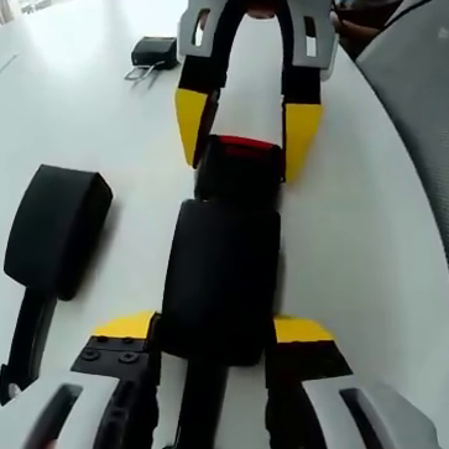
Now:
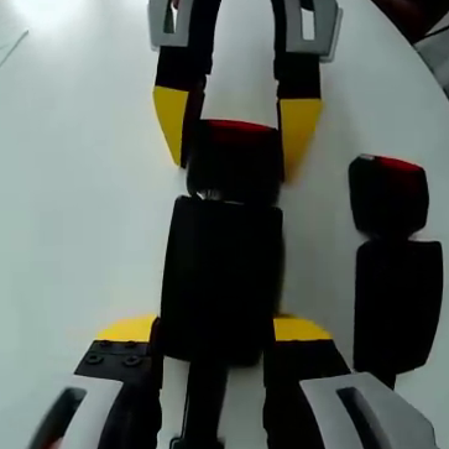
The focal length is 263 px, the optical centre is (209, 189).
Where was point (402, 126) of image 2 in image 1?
hidden
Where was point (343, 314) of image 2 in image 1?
hidden
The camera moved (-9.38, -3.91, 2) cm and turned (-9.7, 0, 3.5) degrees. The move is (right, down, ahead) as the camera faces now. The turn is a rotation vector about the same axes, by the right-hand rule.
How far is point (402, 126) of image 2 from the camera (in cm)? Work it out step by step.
Match in image 1: hidden, so can't triangulate
Depth by eye ≈ 17.5 cm
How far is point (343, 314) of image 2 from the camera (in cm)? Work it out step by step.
Match in image 1: hidden, so can't triangulate
Depth by eye ≈ 11.9 cm
